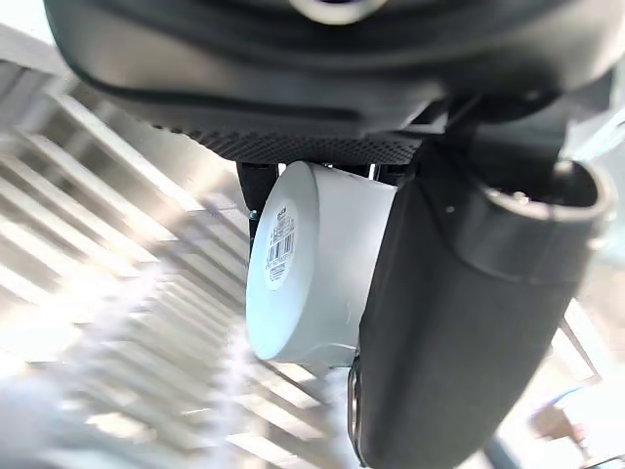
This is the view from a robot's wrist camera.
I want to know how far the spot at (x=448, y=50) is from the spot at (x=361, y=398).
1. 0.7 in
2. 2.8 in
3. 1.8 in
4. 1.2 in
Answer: 2
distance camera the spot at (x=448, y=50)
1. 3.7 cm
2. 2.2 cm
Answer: 1
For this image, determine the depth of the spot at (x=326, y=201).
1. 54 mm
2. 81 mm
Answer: 2
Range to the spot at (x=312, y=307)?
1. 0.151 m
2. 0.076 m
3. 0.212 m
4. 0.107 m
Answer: 2
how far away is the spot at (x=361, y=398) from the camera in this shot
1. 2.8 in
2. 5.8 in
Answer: 1
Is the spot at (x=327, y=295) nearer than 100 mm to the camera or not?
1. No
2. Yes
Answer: 2
